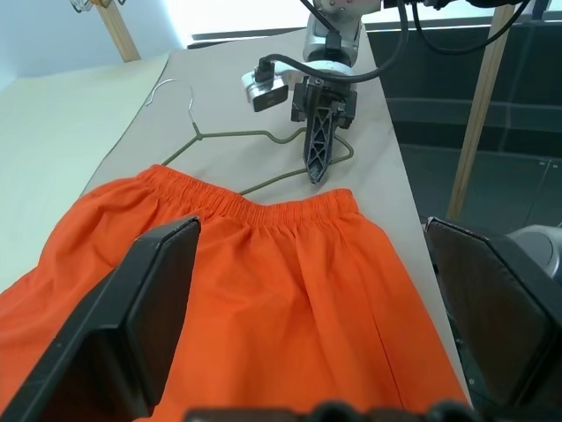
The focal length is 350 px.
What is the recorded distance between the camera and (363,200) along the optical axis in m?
0.36

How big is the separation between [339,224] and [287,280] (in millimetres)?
69

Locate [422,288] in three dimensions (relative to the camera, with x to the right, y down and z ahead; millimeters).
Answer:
(113, 62, 279)

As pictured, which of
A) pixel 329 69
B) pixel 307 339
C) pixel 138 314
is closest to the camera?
pixel 138 314

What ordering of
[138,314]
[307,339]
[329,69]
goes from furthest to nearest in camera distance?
[329,69] → [307,339] → [138,314]

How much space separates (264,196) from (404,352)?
21.7 cm

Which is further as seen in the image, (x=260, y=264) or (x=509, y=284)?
(x=260, y=264)

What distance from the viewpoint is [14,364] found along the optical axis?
26.8 cm

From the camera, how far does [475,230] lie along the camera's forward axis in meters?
0.08

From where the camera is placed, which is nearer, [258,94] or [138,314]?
[138,314]

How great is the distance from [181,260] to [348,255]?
0.22m

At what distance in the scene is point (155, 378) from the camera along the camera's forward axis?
0.229 ft

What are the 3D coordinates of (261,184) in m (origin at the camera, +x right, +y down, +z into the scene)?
(-0.022, -0.031, 0.396)

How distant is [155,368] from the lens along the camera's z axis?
0.07 m

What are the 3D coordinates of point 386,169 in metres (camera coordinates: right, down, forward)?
(0.114, -0.045, 0.378)

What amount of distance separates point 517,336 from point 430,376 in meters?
0.18

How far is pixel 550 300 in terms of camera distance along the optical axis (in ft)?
0.20

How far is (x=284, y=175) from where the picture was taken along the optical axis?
1.309 ft

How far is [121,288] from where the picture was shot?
0.215 feet

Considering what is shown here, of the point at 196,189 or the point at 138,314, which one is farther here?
the point at 196,189

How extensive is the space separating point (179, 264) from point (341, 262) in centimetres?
21.5

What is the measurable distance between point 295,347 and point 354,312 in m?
0.05

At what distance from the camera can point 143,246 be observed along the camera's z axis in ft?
0.25
